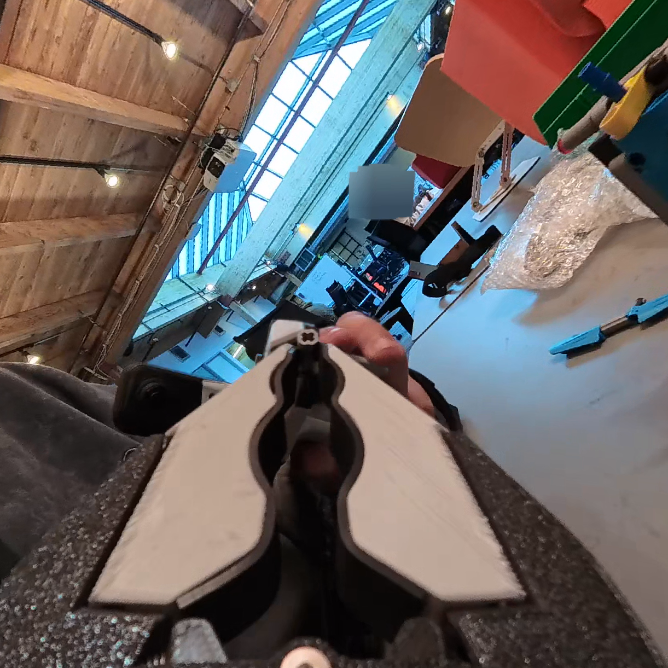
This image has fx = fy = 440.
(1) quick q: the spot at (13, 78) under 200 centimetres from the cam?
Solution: no
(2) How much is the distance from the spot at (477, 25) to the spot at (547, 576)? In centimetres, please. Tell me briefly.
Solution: It's about 77.2 centimetres.
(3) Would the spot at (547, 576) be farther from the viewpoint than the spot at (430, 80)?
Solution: no
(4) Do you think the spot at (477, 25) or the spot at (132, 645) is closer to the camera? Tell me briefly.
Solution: It's the spot at (132, 645).
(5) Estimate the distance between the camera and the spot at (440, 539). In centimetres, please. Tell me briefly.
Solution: Depth: 6.9 centimetres.
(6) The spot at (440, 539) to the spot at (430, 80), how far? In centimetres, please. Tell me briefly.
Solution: 117.9 centimetres
